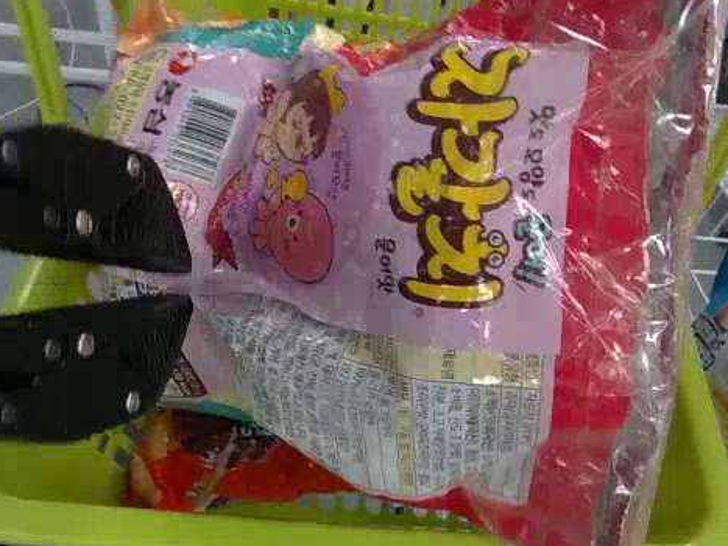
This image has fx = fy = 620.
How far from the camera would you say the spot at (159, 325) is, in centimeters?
15.3cm
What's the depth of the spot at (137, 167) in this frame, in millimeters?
152mm
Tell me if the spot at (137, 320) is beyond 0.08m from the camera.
yes
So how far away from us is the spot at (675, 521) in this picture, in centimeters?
21.9cm
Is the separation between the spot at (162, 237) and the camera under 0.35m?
yes
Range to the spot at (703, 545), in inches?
7.9in
